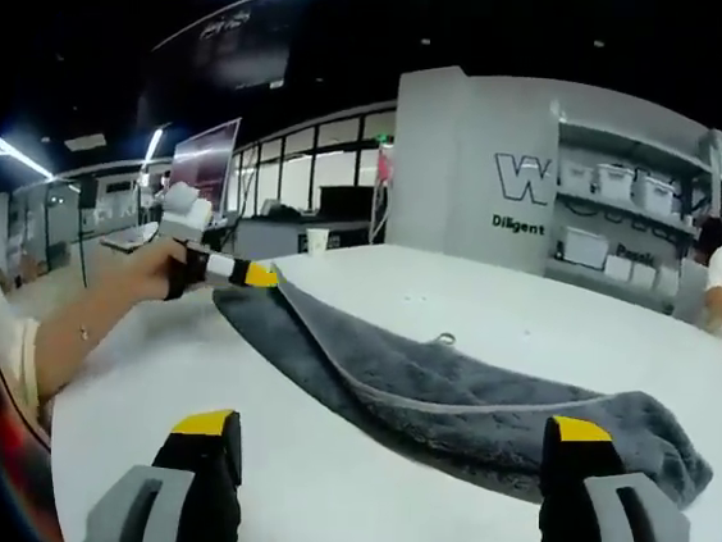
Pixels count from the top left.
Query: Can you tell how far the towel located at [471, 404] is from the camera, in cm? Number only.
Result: 18.0
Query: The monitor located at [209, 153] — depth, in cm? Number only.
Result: 56.1
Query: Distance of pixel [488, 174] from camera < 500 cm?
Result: Yes
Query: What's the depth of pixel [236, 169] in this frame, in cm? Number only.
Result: 602.0
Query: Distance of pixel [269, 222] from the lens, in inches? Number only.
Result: 98.1
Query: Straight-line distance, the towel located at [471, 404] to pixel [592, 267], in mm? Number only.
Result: 2223
